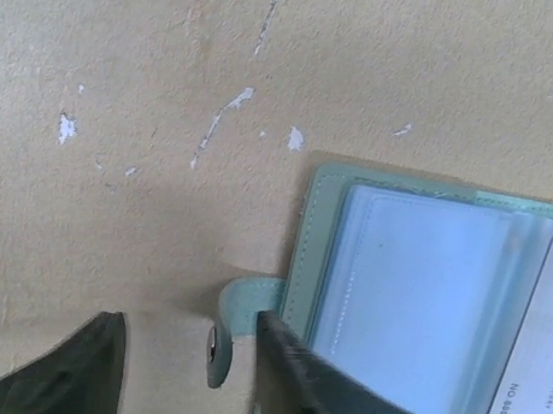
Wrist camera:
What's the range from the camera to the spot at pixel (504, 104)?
Maybe 18.5 cm.
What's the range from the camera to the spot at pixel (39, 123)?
Maybe 14.8 cm.
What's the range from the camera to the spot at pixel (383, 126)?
Maybe 17.6 cm.
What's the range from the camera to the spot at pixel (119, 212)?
Maybe 15.9 cm.
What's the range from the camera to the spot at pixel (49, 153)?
Maybe 15.0 cm.
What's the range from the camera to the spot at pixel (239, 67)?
Maybe 16.0 cm.
